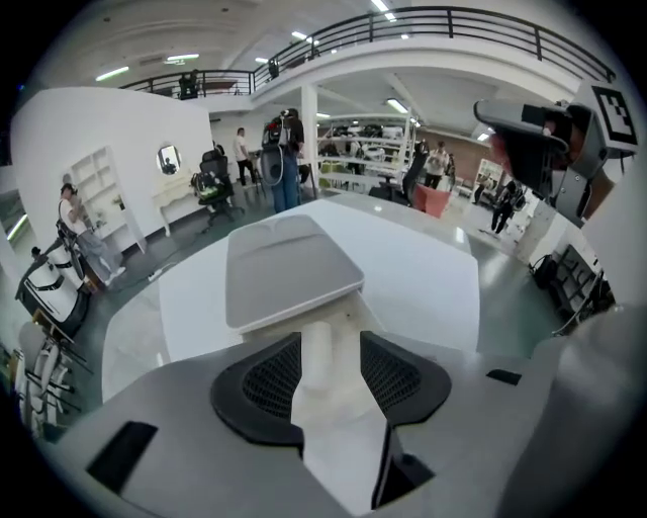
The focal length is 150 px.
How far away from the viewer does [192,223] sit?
6.946 ft

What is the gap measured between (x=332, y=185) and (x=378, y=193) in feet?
7.97

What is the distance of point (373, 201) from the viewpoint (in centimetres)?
67.3

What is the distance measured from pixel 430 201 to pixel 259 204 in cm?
292.0

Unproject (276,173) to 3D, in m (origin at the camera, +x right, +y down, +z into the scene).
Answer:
(-0.598, -0.961, 1.551)

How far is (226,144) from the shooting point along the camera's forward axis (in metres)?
3.40

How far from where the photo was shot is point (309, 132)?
2552mm

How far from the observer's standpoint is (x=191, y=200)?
2217 mm

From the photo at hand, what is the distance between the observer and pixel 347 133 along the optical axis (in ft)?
7.46

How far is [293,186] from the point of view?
5.796 feet

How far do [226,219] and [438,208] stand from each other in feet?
11.13

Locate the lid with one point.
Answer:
(288, 268)

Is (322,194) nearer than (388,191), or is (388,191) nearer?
(388,191)

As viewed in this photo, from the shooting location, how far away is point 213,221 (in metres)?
2.14

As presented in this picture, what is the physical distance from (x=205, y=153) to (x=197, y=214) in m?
1.22

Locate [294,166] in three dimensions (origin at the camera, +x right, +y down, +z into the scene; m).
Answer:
(-0.404, -1.069, 1.599)
